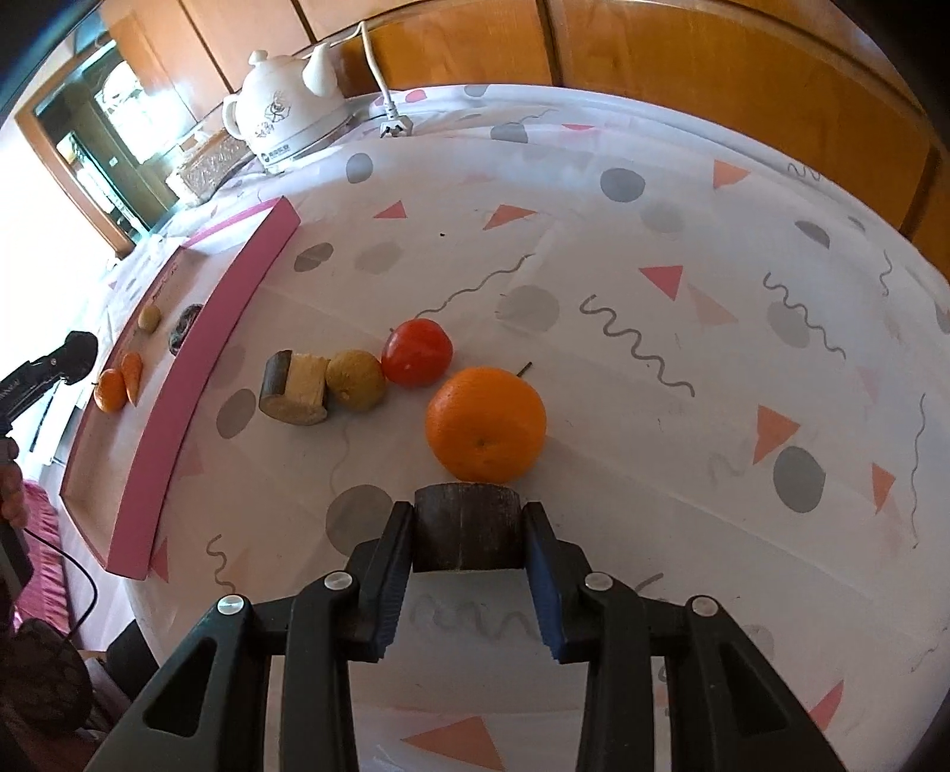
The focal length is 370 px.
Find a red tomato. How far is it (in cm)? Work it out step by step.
Pixel: (416, 352)
Opposite edges: (400, 386), (435, 322)
Apparent span = √((435 − 400)² + (386 − 322)²) = 73 px
True span ≈ 3.0 cm
Depth = focal length × true span ÷ apparent span = 370 × 3.0 ÷ 73 = 15.2 cm
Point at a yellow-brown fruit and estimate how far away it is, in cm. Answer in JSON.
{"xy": [357, 380], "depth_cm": 14.5}
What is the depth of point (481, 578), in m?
0.120
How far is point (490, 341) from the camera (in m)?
0.164
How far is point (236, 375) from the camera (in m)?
0.188
